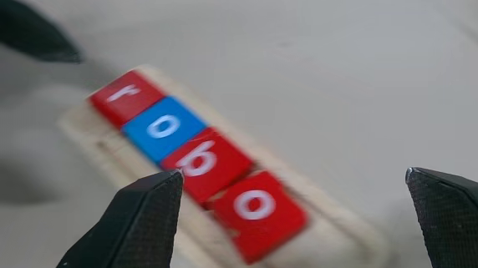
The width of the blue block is three centimetres.
